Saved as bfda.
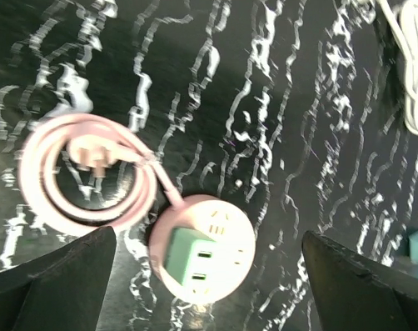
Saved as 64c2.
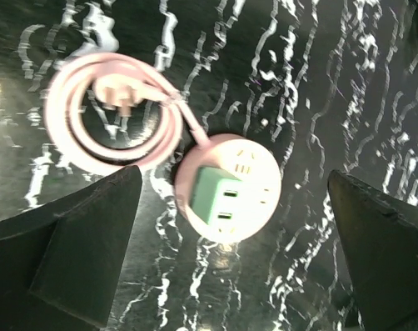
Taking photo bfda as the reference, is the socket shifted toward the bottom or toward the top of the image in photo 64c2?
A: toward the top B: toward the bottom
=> A
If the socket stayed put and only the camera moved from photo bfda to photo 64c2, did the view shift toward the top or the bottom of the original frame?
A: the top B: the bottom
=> B
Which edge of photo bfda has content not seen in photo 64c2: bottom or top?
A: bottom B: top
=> B
